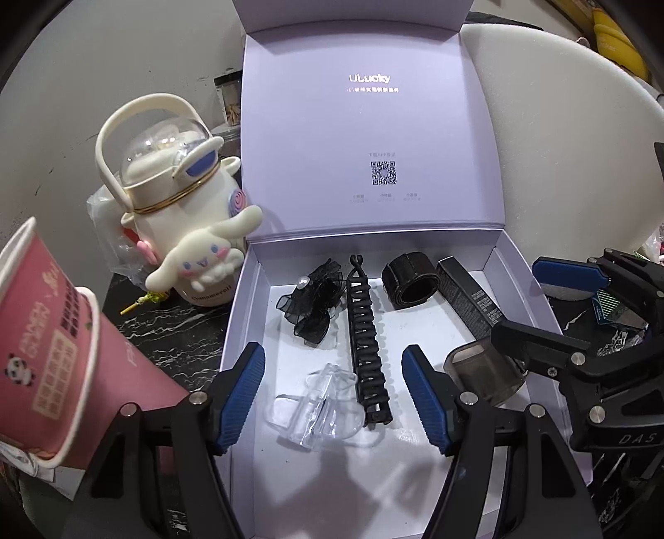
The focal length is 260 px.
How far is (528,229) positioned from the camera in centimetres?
18.4

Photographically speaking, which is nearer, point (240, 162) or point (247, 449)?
point (247, 449)

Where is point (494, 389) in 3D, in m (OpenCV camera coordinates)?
(0.105, 0.070, 0.128)

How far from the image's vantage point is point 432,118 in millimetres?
168

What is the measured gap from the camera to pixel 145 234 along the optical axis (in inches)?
5.80

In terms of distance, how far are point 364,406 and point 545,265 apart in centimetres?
15.2

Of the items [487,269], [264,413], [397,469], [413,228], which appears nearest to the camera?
[397,469]

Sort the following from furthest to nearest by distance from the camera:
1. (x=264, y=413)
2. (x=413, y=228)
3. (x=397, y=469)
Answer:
(x=413, y=228) > (x=264, y=413) > (x=397, y=469)

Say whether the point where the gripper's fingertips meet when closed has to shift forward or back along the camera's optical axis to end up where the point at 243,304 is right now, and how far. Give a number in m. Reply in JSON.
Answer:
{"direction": "forward", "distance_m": 0.040}

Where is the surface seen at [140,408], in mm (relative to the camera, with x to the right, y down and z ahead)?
(-67, 45, 62)

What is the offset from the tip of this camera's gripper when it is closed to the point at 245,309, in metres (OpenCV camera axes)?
(-0.060, -0.014, 0.042)

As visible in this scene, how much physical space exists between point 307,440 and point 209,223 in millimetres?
161

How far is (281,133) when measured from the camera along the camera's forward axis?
175mm

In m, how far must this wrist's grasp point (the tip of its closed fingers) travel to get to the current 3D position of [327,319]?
0.068

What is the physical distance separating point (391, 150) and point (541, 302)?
16.4 cm

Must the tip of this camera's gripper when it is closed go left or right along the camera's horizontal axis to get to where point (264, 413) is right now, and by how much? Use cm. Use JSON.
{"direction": "left", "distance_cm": 4.8}

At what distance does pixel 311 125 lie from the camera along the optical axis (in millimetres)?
174

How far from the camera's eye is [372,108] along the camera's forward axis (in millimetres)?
169

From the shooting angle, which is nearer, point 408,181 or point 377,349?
point 377,349

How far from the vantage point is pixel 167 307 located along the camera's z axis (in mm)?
233

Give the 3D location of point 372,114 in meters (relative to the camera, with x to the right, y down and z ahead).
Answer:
(0.033, -0.133, 0.170)

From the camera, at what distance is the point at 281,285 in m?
0.232

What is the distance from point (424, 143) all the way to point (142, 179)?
20.9cm

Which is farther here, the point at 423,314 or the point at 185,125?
the point at 423,314

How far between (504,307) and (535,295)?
0.042 m

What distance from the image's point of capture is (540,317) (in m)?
0.142

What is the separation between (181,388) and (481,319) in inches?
8.44
